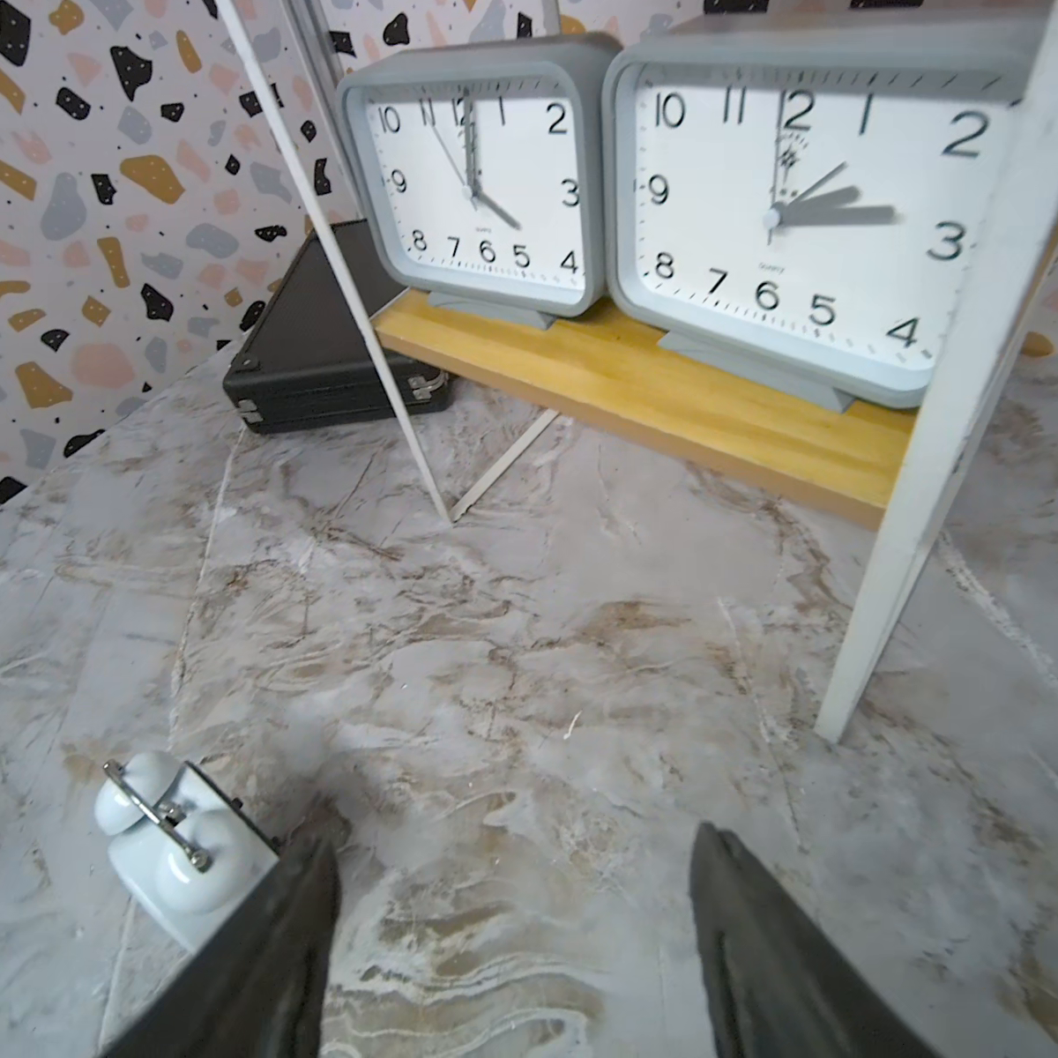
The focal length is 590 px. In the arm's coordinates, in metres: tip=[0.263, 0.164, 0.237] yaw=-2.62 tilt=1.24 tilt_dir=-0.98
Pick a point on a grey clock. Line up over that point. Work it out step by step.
Grey clock: at (471, 122)
Going straight down, the gripper lands at: (615, 1037)
Offset right in the picture ≈ -0.018 m
Offset up in the picture ≈ 0.280 m
Picture right, in the arm's axes = (cos(yaw), sin(yaw)) = (cos(-2.62), sin(-2.62)) = (-0.867, -0.498)
Picture up, in the arm's axes = (-sin(yaw), cos(yaw)) = (0.498, -0.867)
Move = offset right × picture right + offset up × picture up = -0.018 × (-0.867, -0.498) + 0.280 × (0.498, -0.867) = (0.155, -0.234) m
New position = tip + move = (0.263, 0.164) + (0.155, -0.234) = (0.418, -0.070) m
Length of the move = √(0.155² + (-0.234)²) = 0.281 m
Already lined up (within 0.02 m)? 0.281 ≥ 0.02, so no
